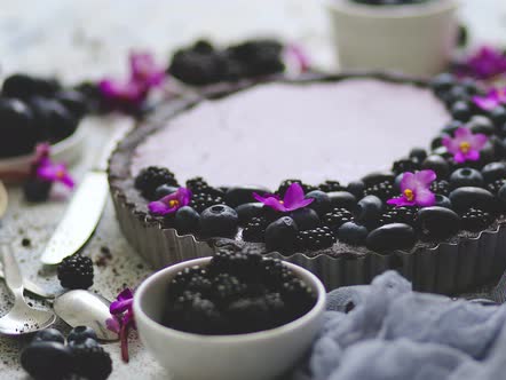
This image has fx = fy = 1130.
How wide must the gripper open to fit around the knife blade seen at 82,208?
=> 0.7 in
Distance of the knife blade seen at 82,208 from the lens?
=> 24.5 in
